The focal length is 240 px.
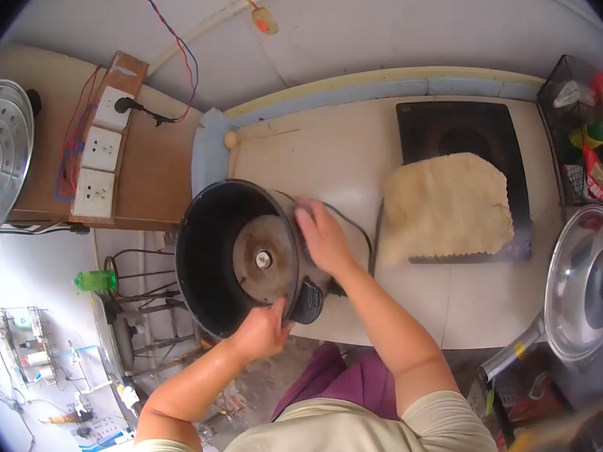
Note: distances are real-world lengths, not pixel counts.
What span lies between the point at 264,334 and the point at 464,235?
0.376 meters

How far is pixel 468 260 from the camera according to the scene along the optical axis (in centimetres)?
37.2

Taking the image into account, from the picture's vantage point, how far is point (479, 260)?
1.207 ft

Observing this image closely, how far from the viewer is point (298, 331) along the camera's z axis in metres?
0.550

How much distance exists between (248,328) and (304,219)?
17.8 centimetres

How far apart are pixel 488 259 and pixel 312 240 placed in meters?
0.359

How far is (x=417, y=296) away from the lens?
0.475 m

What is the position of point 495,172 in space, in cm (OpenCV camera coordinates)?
(35.0, -10.3, 31.6)

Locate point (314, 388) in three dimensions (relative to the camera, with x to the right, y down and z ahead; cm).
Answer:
(2.9, 39.5, 47.9)

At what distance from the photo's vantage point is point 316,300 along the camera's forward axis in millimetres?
327

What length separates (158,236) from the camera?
1286 mm

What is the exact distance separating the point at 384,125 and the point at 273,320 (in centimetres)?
49.3

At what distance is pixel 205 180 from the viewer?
0.610 metres

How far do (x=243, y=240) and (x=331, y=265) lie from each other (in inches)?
10.31

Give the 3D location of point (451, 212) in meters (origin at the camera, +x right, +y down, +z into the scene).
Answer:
(0.263, -0.026, 0.359)

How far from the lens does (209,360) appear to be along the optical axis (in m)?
0.288

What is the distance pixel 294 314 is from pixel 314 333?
25.4 centimetres

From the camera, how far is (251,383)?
1432 millimetres
